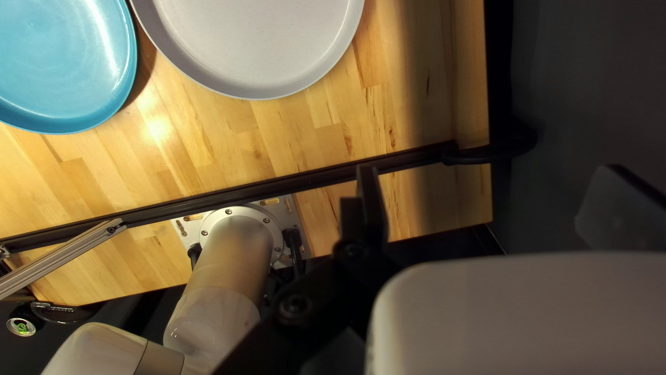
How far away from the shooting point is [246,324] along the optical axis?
385 millimetres

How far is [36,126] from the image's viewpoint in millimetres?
464

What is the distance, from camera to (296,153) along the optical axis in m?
0.505

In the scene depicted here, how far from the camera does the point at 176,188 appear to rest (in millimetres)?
527

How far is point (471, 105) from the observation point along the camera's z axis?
18.69 inches

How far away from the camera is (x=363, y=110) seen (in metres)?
0.476

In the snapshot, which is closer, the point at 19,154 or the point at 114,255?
the point at 19,154

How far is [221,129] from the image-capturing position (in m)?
0.486

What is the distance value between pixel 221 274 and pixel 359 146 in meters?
0.240

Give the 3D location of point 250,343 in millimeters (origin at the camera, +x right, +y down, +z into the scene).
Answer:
(-18, 37, 86)

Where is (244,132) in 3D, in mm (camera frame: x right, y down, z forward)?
(-113, -71, 489)

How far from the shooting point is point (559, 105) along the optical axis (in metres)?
0.466

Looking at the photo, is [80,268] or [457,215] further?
[80,268]

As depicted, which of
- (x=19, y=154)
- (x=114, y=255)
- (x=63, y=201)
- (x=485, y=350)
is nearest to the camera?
(x=485, y=350)

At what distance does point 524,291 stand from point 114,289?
0.698m

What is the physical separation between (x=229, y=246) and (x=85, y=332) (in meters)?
0.180

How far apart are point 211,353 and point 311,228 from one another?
0.254 metres

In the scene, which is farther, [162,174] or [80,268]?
[80,268]

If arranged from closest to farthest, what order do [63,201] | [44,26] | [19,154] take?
[44,26], [19,154], [63,201]

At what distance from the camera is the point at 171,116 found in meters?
0.475

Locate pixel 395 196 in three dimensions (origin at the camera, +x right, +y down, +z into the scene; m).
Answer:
(0.098, 0.016, 0.540)

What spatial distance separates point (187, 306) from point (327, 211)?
233 millimetres

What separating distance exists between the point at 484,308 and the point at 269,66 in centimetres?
42.2
